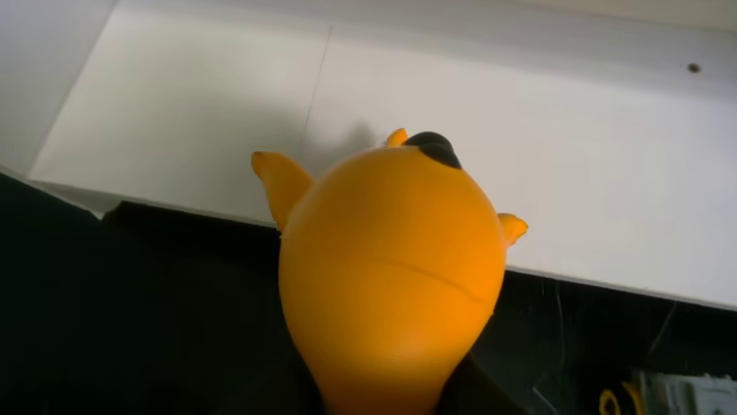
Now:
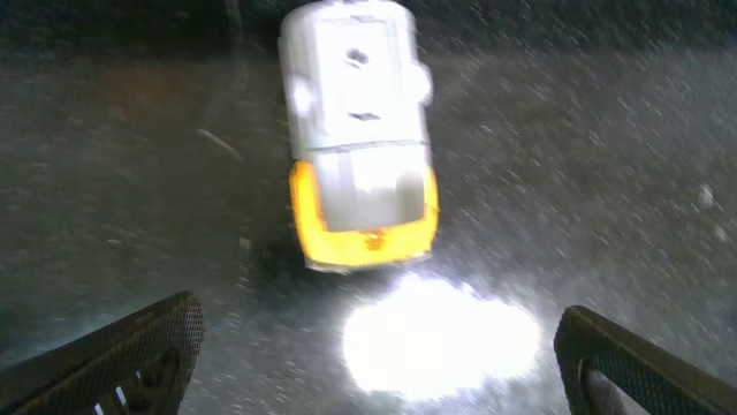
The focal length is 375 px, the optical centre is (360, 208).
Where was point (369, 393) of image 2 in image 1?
out of view
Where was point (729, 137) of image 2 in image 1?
out of view
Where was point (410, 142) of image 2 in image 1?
out of view
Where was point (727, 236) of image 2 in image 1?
out of view
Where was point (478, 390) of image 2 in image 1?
out of view
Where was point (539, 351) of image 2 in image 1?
out of view
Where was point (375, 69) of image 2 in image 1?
out of view
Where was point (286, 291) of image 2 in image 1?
out of view
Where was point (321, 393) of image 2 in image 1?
out of view
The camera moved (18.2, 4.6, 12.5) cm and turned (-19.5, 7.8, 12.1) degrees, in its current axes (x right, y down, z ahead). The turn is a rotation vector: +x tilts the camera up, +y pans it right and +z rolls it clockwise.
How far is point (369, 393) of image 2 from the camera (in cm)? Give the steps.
Match in image 1: out of view, so can't triangulate
Depth by eye ≈ 19.2 cm
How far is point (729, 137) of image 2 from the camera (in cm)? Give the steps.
Match in image 1: out of view, so can't triangulate
Depth by eye ≈ 21.8 cm
